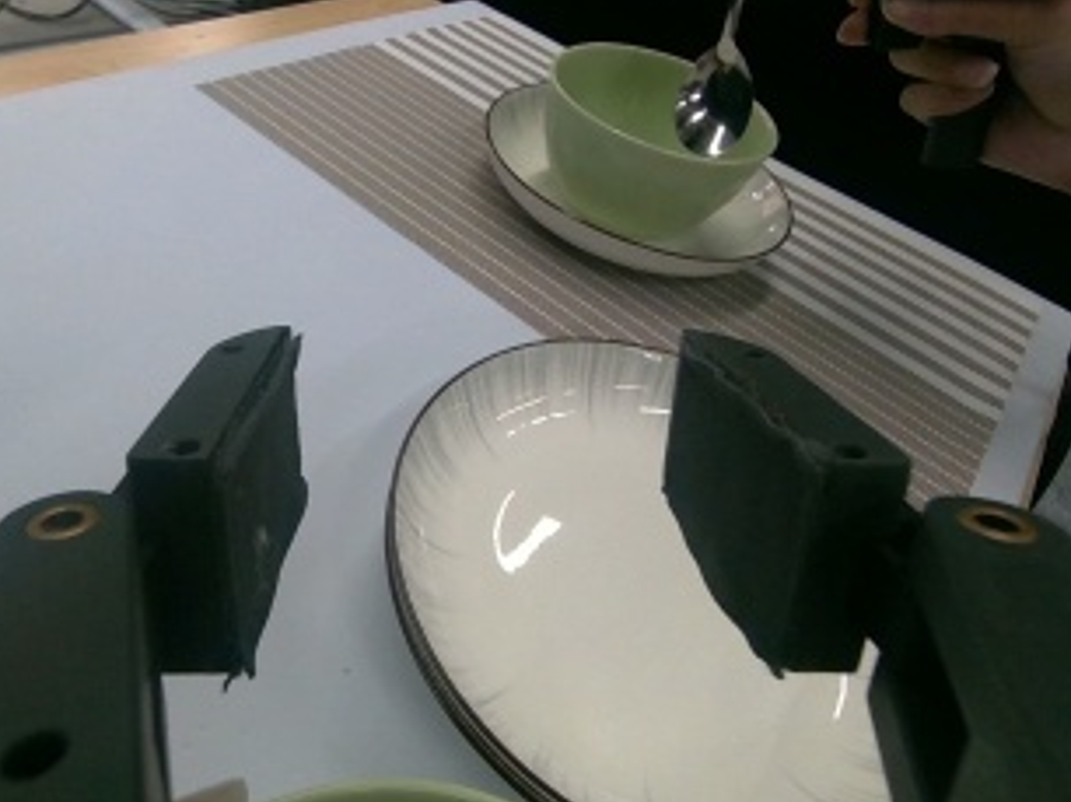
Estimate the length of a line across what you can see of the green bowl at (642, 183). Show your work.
Actual size ≈ 10.3 cm
Edge pixels: (551, 86), (729, 197)
Apparent size = √((729 - 551)² + (197 - 86)²) = 210 px
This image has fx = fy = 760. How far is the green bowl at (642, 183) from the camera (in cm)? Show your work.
Depth = focal length · actual size / apparent size = 760 · 10.3 / 210 = 37.3 cm
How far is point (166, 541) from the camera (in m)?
0.078
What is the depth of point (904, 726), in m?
0.068
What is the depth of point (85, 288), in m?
0.314
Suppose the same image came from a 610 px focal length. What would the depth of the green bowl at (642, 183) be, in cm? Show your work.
Depth = focal length · actual size / apparent size = 610 · 10.3 / 210 = 29.9 cm
